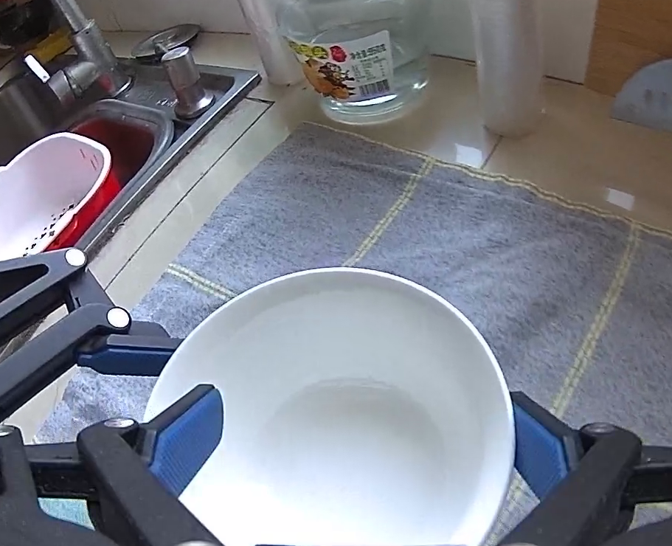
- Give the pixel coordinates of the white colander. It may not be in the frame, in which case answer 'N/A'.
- 26,201
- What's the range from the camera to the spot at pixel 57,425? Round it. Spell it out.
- thirty-one centimetres
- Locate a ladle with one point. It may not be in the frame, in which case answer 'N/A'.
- N/A
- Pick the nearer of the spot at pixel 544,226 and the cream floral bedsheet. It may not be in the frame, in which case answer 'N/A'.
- N/A
